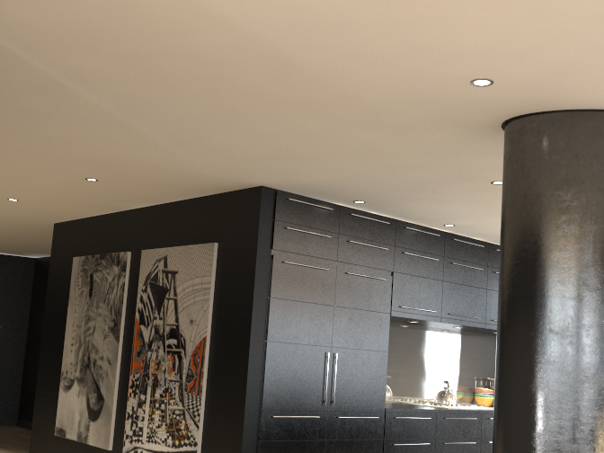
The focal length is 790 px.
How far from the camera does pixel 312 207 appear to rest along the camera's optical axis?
655cm

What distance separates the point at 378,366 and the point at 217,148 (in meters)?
2.74

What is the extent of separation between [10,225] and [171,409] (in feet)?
13.1

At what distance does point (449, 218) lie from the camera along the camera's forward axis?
7.10 metres

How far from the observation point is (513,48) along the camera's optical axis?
10.9 feet

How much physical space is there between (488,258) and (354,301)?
2.02 m

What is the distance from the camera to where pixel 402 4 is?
298 centimetres

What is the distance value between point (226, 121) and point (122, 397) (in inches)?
145

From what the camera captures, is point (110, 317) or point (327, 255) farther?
point (110, 317)

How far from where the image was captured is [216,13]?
10.3 feet

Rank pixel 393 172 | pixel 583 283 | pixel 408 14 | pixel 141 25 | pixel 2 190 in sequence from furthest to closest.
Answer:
pixel 2 190 > pixel 393 172 > pixel 583 283 > pixel 141 25 > pixel 408 14

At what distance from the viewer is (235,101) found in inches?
166

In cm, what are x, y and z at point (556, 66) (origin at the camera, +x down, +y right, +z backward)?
(-69, 109, -347)

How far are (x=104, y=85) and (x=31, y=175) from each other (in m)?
2.66

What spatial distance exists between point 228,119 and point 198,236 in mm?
2366

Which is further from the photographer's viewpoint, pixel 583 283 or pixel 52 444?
pixel 52 444

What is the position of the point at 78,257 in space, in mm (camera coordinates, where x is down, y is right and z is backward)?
(328, -2362, -8305)

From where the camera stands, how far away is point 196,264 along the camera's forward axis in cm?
666

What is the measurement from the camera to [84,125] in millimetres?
4866

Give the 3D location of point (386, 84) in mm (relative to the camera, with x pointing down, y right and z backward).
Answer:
(-673, 403, -3828)

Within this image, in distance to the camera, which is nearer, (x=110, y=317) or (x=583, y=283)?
(x=583, y=283)

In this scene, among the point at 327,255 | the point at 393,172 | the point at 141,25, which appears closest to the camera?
the point at 141,25

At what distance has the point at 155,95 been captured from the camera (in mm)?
4209
